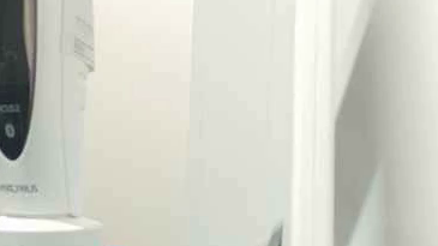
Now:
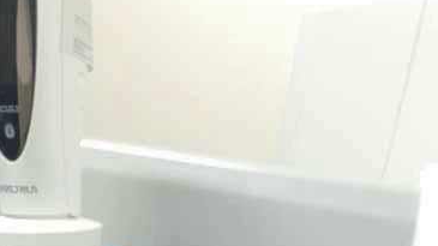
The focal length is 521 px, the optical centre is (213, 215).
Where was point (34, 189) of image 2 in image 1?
moved
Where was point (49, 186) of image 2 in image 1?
moved
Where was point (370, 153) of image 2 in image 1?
out of view
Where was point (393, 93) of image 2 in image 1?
out of view
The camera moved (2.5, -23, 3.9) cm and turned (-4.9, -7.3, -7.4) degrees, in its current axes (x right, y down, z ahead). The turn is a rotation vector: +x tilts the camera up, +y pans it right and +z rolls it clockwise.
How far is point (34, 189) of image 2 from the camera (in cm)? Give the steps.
In image 1: it moved, so can't triangulate
Depth by eye ≈ 10.9 cm
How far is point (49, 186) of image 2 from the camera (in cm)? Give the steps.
In image 1: it moved, so can't triangulate
Depth by eye ≈ 11.0 cm
